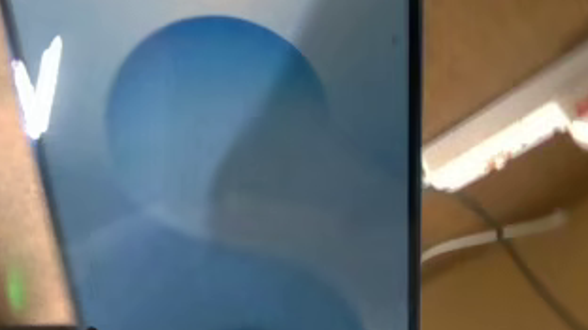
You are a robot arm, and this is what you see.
Looking through the camera, pixel (x=449, y=146) is about 479 mm away.
Looking through the camera, pixel (x=359, y=51) is about 111 mm away.
Looking through the camera, pixel (x=585, y=272) is about 783 mm away.
Looking through the camera, pixel (x=549, y=25) is about 397 mm away.
Looking through the camera, pixel (x=200, y=321) is about 137 mm away.
Looking through the camera, pixel (x=441, y=106) is about 435 mm away.
Measured from the camera, pixel (x=326, y=312) is 134 mm away.
